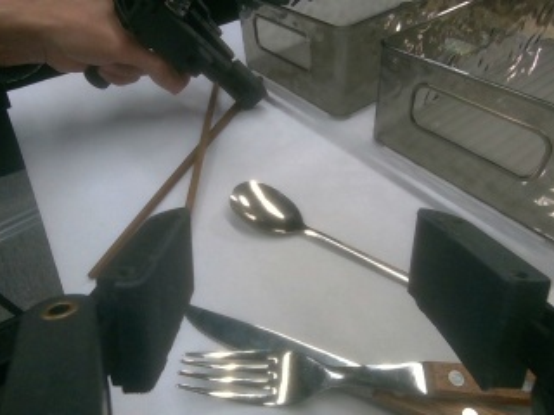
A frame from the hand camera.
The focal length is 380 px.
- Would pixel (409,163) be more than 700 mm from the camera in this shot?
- no
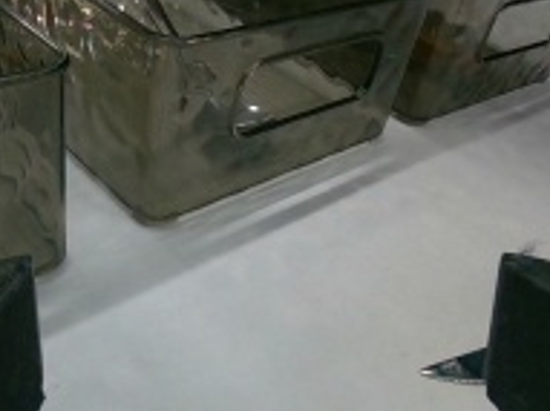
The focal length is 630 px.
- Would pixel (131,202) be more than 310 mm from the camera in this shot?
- no
